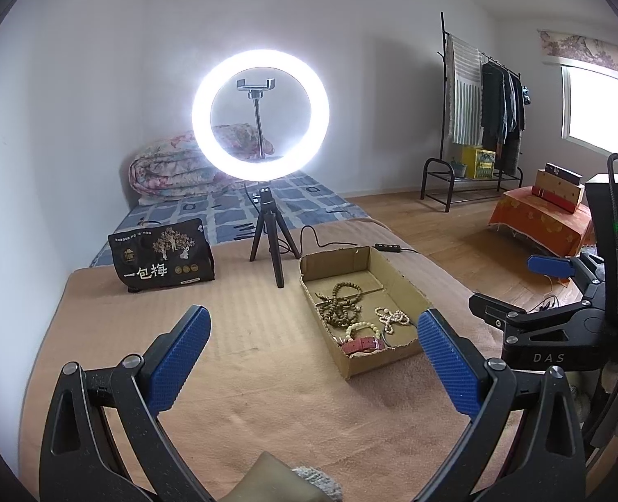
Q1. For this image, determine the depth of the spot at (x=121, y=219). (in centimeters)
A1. Roughly 92.8 cm from the viewpoint.

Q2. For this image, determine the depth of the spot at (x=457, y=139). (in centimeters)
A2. Roughly 163.5 cm from the viewpoint.

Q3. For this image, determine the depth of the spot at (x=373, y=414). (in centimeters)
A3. Roughly 27.5 cm from the viewpoint.

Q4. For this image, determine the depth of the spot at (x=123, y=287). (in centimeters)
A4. Roughly 49.6 cm from the viewpoint.

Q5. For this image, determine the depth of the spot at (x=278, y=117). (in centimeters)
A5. Roughly 156.3 cm from the viewpoint.

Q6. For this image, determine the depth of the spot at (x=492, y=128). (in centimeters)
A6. Roughly 158.2 cm from the viewpoint.

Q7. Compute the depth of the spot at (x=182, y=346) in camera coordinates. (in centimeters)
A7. Depth: 7.8 cm.

